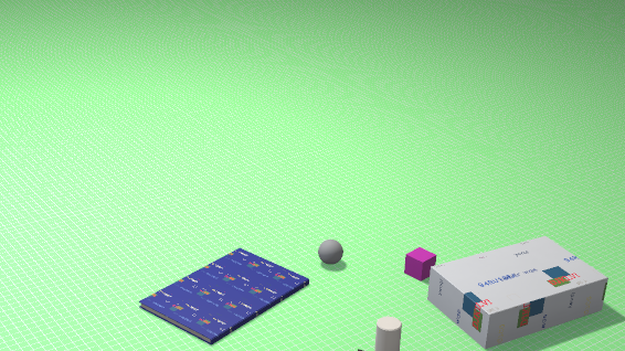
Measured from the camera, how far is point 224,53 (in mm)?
2441

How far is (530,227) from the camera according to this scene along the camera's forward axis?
5.355 feet

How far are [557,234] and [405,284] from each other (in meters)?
0.331

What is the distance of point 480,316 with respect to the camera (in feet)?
4.242

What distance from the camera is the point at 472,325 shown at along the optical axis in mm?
1316

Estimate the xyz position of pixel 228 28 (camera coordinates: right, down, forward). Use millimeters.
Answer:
(-231, -405, 2643)

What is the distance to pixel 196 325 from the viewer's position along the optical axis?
4.333 feet

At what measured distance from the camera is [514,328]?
1311 mm

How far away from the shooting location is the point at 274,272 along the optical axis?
1.455 m

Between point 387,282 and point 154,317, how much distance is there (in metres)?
0.357

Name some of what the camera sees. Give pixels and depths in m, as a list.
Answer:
- box (516, 290): 1.331 m
- ball (330, 252): 1.476 m
- cylinder (388, 338): 1.232 m

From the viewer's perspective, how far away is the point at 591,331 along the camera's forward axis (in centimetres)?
134.5

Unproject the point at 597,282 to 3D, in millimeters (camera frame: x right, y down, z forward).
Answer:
(421, 157, 1363)
